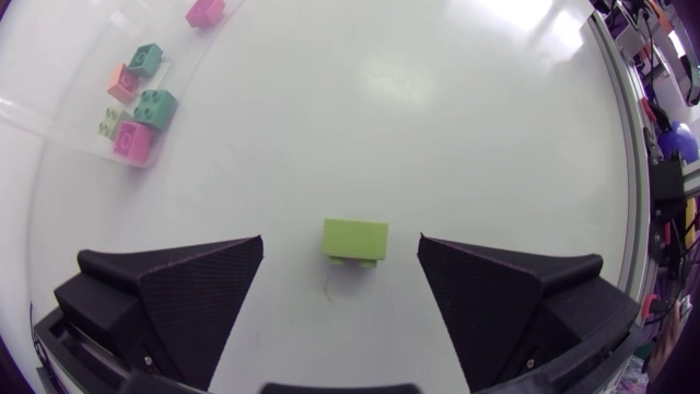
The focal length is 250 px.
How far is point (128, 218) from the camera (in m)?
0.159
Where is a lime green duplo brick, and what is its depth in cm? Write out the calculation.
Position in the image: (354, 240)
Edges: (322, 239), (386, 246)
Size in the image = √((386 − 322)² + (246 − 239)²) = 64 px
Real size ≈ 3.2 cm
Distance = focal length × real size ÷ size in the image = 250 × 3.2 ÷ 64 = 12.5 cm
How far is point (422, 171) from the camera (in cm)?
15.9
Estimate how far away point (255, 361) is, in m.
0.132
